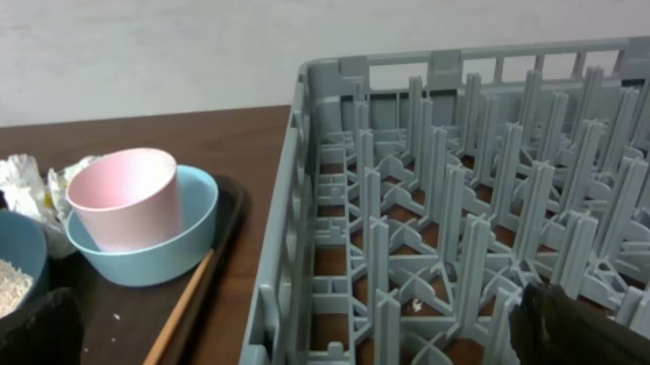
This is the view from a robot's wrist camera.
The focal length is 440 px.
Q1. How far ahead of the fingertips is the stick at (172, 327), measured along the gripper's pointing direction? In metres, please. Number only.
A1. 0.149

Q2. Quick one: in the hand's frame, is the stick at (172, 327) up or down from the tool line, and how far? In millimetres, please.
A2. down by 151

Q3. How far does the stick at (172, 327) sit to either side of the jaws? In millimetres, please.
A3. left by 80

